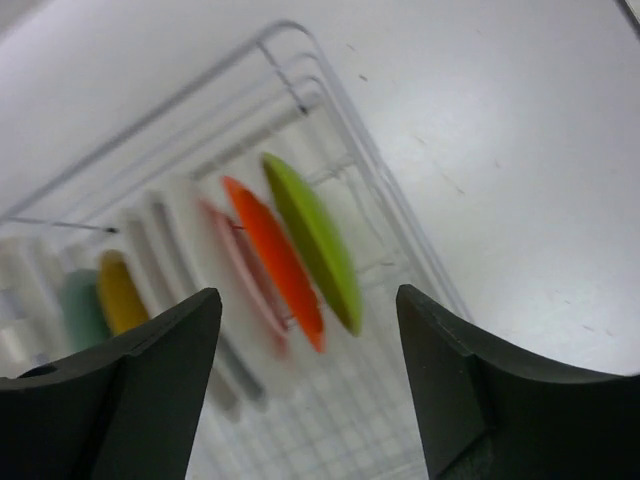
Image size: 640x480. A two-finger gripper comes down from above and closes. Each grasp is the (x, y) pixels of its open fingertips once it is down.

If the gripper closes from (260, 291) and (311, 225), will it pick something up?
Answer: Yes

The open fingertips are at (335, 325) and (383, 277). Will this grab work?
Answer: No

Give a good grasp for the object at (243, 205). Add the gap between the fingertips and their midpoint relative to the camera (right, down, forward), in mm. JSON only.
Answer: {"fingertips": [[244, 236], [327, 195]], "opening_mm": 62, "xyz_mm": [-24, -17, 258]}

